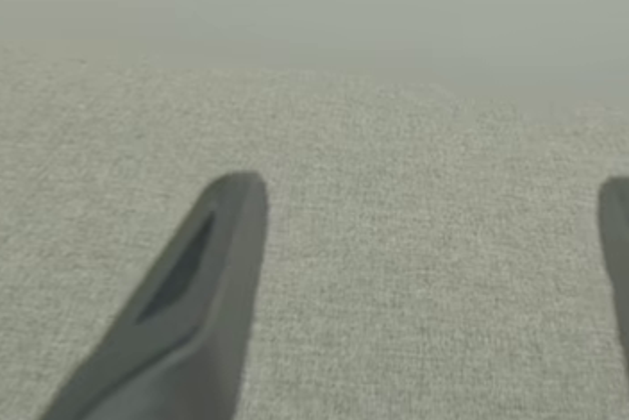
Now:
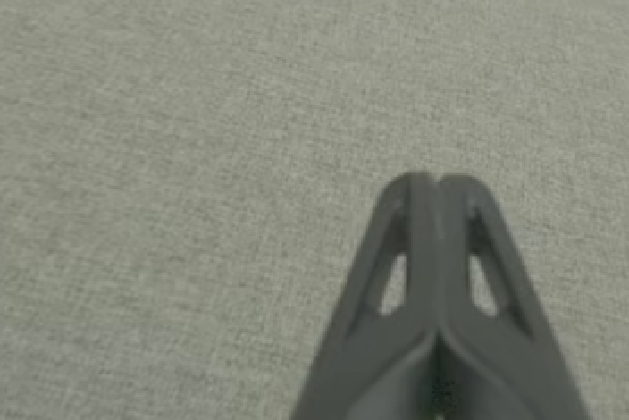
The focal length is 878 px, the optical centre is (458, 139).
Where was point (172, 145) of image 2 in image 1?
hidden
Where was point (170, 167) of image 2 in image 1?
hidden
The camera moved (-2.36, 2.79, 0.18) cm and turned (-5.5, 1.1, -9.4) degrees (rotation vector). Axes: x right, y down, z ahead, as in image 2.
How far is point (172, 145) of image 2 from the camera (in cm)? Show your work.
Same point in image 1: hidden, so can't triangulate
Depth by eye ≈ 23.5 cm
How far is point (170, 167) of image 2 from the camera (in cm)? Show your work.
Same point in image 1: hidden, so can't triangulate
Depth by eye ≈ 22.8 cm
